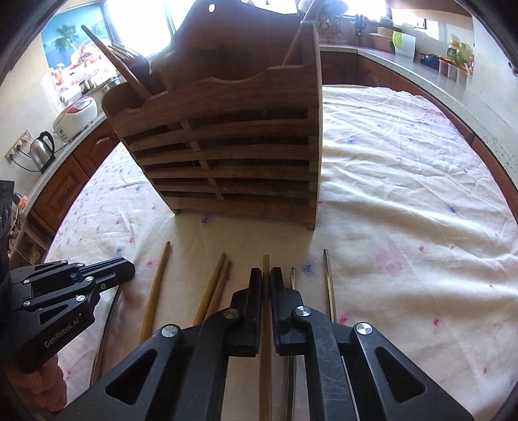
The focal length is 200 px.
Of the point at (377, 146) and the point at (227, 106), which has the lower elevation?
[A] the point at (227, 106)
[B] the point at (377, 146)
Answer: [B]
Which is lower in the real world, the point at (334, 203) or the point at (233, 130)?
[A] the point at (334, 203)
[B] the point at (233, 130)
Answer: [A]
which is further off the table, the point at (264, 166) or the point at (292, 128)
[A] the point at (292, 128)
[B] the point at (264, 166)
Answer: [A]
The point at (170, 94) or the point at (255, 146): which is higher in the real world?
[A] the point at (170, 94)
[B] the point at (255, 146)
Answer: [A]
